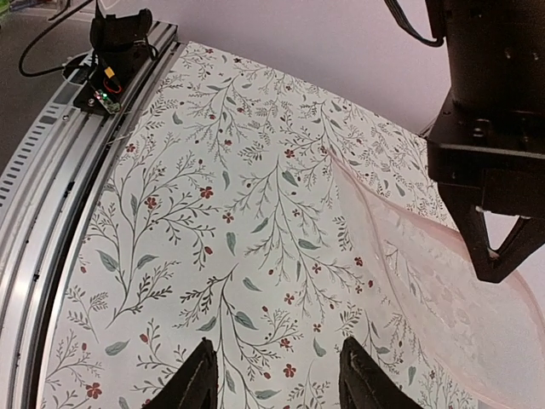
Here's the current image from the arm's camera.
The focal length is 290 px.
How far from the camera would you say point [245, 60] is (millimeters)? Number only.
570
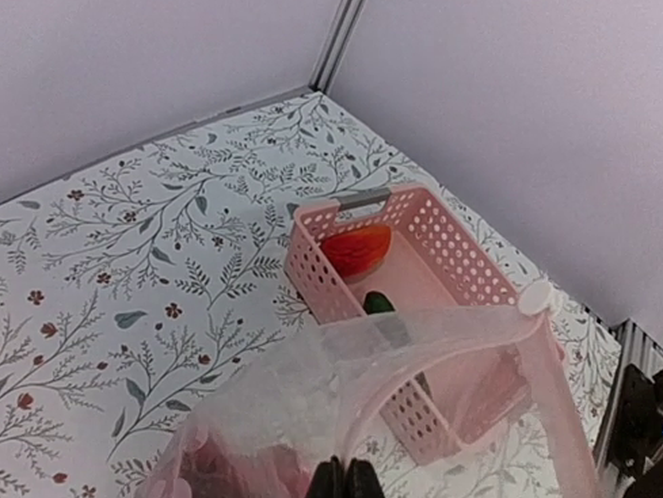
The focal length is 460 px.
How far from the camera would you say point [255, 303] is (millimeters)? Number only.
482
